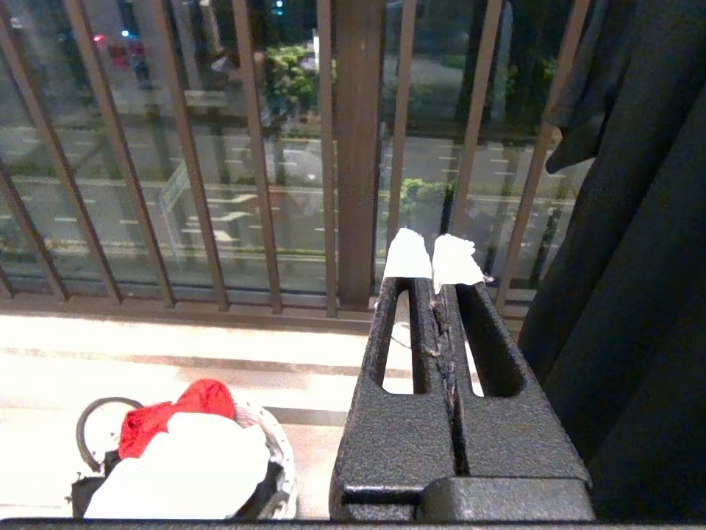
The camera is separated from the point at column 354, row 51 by 29.7 in.
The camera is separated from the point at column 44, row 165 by 37.9 in.
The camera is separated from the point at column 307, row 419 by 49.8 in.
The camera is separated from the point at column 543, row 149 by 32.8 in.
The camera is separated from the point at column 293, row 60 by 31.0 in.
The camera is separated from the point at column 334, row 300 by 43.9 in.
